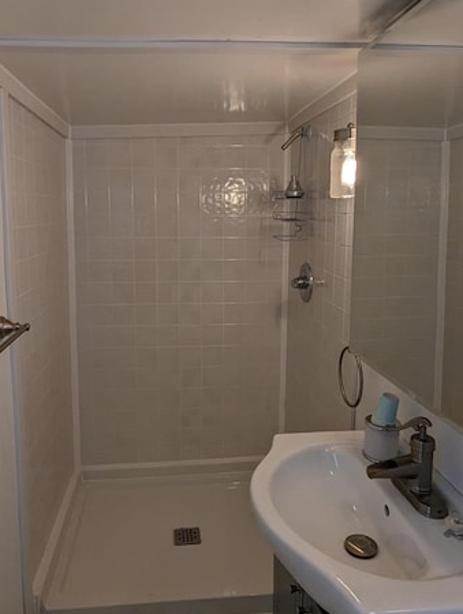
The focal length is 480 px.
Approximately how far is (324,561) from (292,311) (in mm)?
1748

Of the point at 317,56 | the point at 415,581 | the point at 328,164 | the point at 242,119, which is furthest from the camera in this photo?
the point at 242,119

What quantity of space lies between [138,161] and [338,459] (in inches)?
71.8

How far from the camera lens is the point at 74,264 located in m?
2.59

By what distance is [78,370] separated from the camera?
2705 millimetres

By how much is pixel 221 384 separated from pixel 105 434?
2.37ft

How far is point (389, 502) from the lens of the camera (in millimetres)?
1242

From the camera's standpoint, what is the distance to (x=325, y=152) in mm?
1948

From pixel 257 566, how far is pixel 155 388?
1059 mm

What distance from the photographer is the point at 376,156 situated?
51.1 inches

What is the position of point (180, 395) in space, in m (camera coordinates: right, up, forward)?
(-0.30, -0.50, 2.80)

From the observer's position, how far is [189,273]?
266 centimetres

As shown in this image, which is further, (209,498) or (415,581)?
(209,498)

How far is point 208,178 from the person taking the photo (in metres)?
2.56

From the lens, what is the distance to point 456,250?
0.99m

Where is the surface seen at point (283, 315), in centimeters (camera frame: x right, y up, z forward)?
(29, -4, 276)

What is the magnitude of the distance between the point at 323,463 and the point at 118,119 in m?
1.85

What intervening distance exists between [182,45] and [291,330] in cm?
171

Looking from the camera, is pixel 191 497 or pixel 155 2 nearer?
pixel 155 2

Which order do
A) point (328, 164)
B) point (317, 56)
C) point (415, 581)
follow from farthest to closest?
point (328, 164)
point (317, 56)
point (415, 581)

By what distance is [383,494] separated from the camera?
1276 millimetres

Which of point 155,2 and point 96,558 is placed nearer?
point 155,2

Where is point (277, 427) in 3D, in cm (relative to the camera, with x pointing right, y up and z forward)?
(27, -70, 289)
